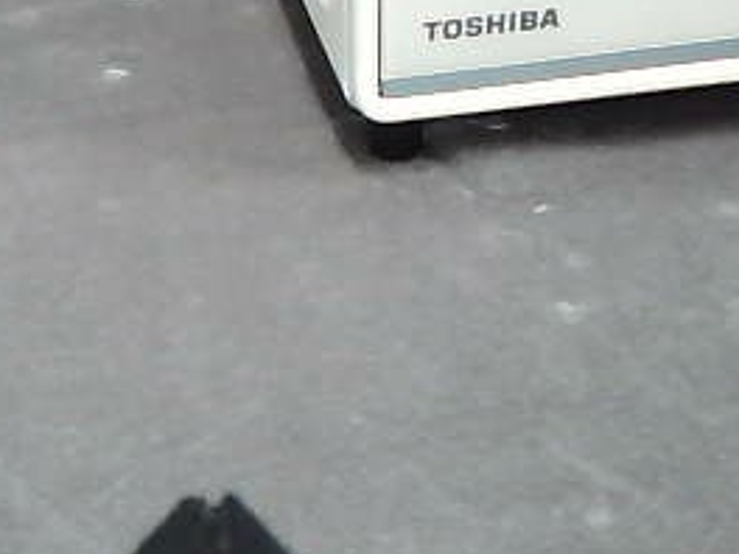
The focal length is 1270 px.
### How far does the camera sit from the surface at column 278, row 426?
~31.9 centimeters.

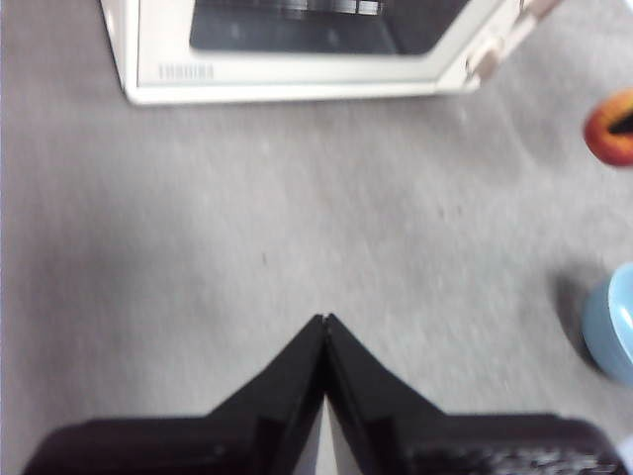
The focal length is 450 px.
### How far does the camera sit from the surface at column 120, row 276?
~31.5 centimeters.

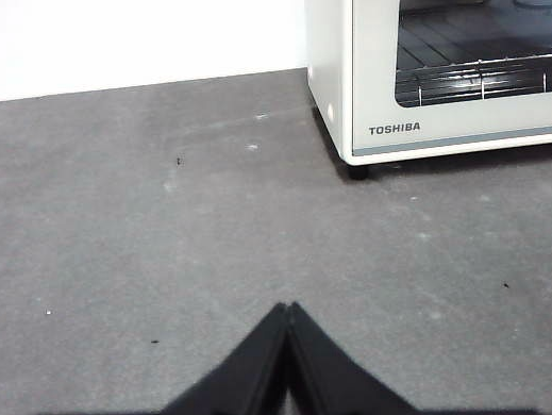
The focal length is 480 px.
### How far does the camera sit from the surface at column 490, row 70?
~37.0 centimeters.

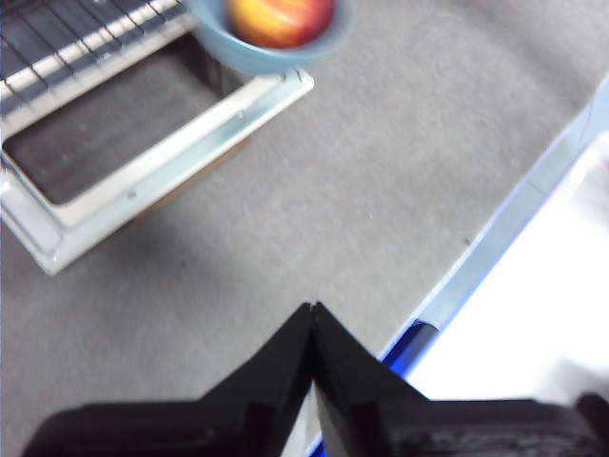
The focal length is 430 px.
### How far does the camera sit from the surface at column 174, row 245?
~39.6 centimeters.

